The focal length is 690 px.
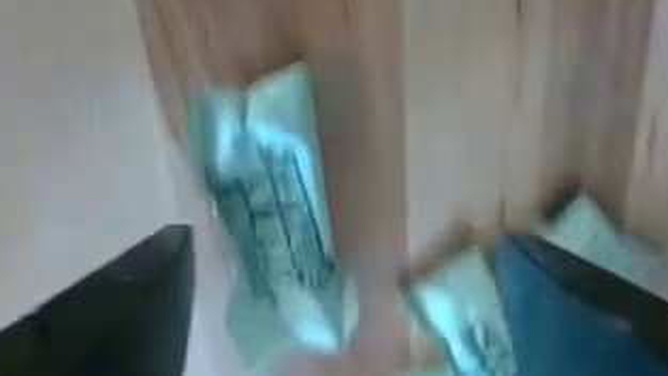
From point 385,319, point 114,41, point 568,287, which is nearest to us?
point 568,287

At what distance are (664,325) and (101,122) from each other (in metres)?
0.093

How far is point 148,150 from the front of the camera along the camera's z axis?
4.96 inches

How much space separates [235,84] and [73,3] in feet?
0.099

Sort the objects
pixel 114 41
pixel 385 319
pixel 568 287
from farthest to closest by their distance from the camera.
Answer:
pixel 385 319
pixel 114 41
pixel 568 287

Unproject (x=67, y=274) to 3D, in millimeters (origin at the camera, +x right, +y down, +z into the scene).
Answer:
(-54, 18, 139)

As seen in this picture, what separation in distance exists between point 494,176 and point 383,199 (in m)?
0.022

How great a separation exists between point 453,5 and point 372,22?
14 millimetres

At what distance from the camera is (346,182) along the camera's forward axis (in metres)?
0.134

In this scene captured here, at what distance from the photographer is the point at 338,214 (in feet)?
0.451

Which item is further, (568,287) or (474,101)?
(474,101)

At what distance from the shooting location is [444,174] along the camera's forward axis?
135mm

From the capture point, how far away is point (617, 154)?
0.137 m

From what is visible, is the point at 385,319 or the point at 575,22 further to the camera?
the point at 385,319

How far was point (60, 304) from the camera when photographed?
7.9cm

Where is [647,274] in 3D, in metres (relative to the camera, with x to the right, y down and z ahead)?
(0.066, 0.018, 0.151)

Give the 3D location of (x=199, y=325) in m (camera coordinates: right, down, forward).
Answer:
(-0.029, 0.029, 0.149)

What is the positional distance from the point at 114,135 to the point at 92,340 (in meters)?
0.061

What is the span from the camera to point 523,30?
0.121 m

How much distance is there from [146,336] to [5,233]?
64mm

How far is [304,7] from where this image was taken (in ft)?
0.377

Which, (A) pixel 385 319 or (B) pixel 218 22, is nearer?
(B) pixel 218 22

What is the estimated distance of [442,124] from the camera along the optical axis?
0.129m
